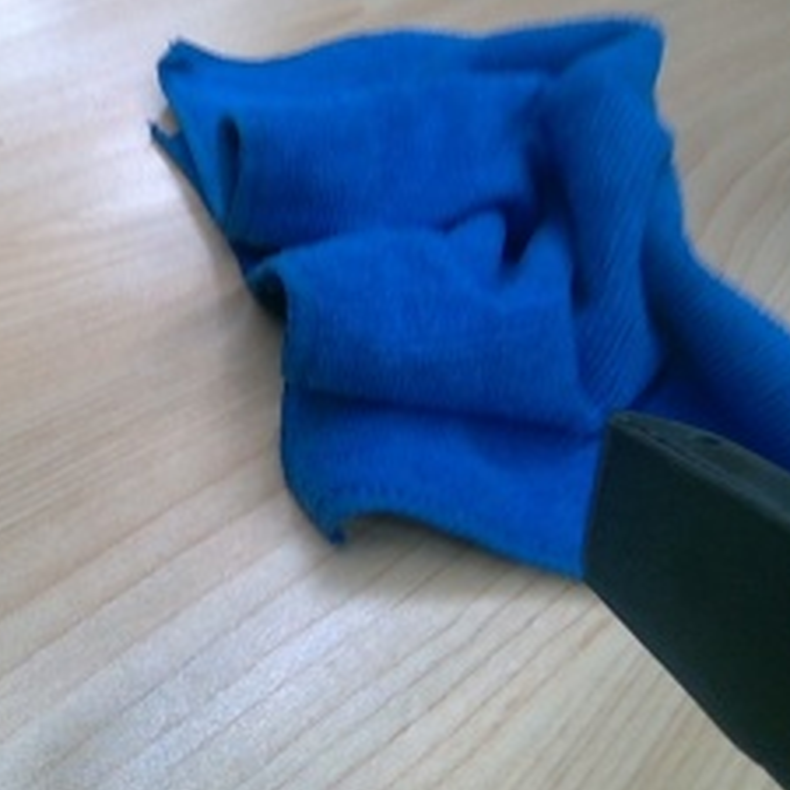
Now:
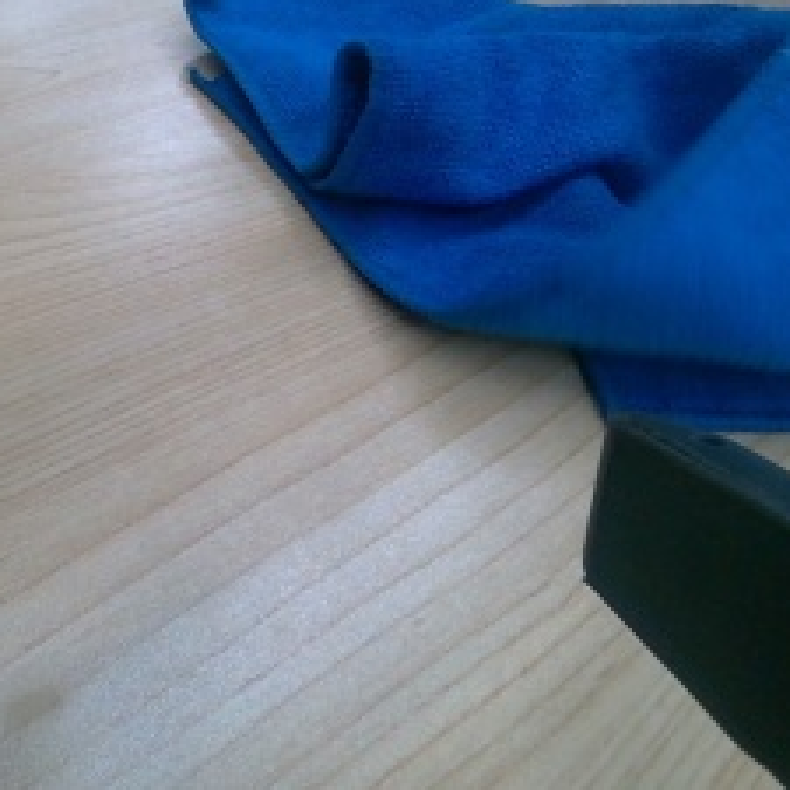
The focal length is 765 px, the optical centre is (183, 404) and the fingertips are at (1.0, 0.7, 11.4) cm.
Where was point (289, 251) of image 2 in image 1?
[215, 304]
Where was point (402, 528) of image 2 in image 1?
[315, 573]
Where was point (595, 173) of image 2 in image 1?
[495, 213]
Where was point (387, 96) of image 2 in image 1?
[262, 161]
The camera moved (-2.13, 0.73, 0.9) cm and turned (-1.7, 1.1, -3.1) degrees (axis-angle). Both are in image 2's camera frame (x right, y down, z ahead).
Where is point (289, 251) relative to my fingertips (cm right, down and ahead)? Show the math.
In image 1: (215, 304)
Lens distortion: small
With the camera's turn undone = (215, 304) rotated by (1.7, -1.1, 3.1) degrees = (206, 282)
Shift in x = 206 - 289 = -83 px
Pixels from centre = 206 - 183 = 23 px
Depth = (focal length * move right - pixels from centre * move ahead) / shift = (765 * (-2.13) - 23 * 0.9) / (-83) = (-1629.45 - 20.7) / (-83) = -1650.15 / (-83) = 19.9 cm
Right of the camera = (x - centre x) * depth / focal length = (289 - 183) * 19.9 / 765 = 2.8 cm
Down from the camera = (y - centre y) * depth / focal length = (251 - 404) * 19.9 / 765 = -4.0 cm
From the fingertips = (right, down, depth) - fingertips = (2.8, -4.0, 19.9) - (1.0, 0.7, 11.4) = (1.8, -4.7, 8.5) cm
Between the fingers? no
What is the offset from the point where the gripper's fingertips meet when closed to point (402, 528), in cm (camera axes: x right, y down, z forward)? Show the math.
In image 1: (315, 573)
Lens distortion: small
With the camera's turn undone = (315, 573) rotated by (1.7, -1.1, 3.1) degrees = (291, 555)
Shift in x = 291 - 402 = -111 px
Pixels from centre = 291 - 183 = 108 px
Depth = (focal length * move right - pixels from centre * move ahead) / shift = (765 * (-2.13) - 108 * 0.9) / (-111) = (-1629.45 - 97.2) / (-111) = -1726.65 / (-111) = 15.6 cm
Right of the camera = (x - centre x) * depth / focal length = (402 - 183) * 15.6 / 765 = 4.5 cm
Down from the camera = (y - centre y) * depth / focal length = (528 - 404) * 15.6 / 765 = 2.5 cm
From the fingertips = (right, down, depth) - fingertips = (4.5, 2.5, 15.6) - (1.0, 0.7, 11.4) = (3.5, 1.8, 4.2) cm
Between the fingers? no
